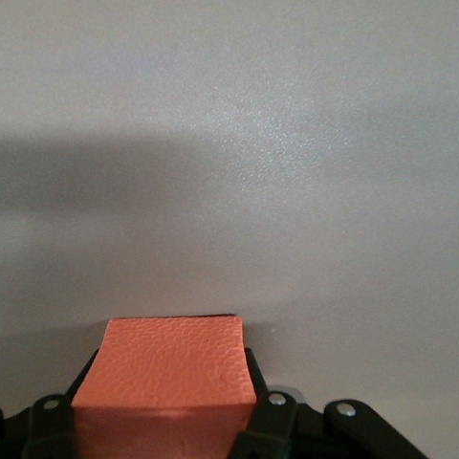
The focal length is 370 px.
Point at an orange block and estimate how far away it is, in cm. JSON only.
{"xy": [164, 392], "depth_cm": 11.9}
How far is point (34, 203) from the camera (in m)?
0.151
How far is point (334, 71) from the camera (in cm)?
15.2
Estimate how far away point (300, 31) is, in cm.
14.8
